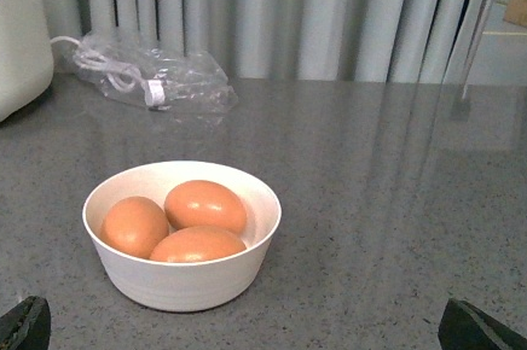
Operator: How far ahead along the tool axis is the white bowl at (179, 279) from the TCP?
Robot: 0.122 m
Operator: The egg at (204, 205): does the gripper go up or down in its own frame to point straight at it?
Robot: down
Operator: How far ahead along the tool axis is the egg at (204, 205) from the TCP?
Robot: 0.191 m
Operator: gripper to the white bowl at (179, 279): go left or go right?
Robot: left
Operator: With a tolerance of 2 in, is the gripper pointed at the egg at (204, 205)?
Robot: no
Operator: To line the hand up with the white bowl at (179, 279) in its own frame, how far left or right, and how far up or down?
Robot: 0.018 m to the left; 0.089 m down
